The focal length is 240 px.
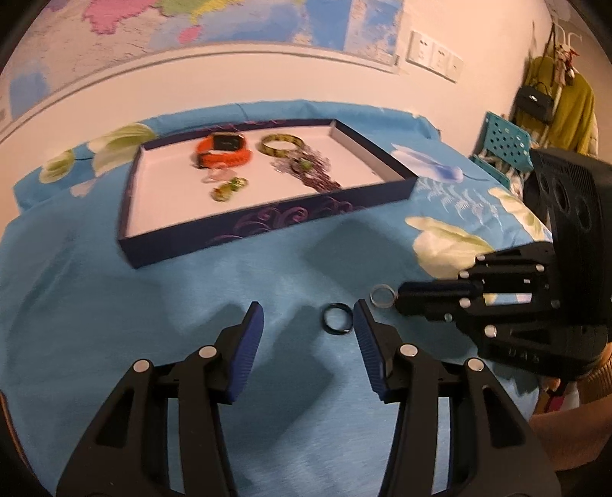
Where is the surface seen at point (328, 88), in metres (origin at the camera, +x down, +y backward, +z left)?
(-0.305, -0.380, -0.039)

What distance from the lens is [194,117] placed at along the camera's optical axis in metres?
0.295

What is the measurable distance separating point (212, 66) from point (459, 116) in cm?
76.8

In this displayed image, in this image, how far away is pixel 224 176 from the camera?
9.08 inches

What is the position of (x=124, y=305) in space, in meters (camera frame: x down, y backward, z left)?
(0.041, -0.123, 0.128)

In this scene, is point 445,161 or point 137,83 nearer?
point 137,83

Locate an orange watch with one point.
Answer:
(224,152)

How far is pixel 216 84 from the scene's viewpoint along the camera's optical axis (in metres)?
0.289

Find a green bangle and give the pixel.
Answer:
(282, 143)

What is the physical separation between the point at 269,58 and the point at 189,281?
365mm

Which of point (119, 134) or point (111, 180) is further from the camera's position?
point (119, 134)

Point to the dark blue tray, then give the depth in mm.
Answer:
(268, 226), 186 mm

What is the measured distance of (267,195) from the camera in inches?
8.79

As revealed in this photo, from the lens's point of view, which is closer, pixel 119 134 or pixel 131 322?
pixel 131 322

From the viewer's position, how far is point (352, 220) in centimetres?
21.6

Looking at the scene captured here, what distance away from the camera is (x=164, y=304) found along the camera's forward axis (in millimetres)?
132

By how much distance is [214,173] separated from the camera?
23.7 centimetres

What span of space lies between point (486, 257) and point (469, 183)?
28.5 cm

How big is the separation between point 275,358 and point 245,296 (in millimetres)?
46

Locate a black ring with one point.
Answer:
[337,318]

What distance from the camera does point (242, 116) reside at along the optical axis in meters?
0.327

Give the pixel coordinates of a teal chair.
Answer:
(505,142)
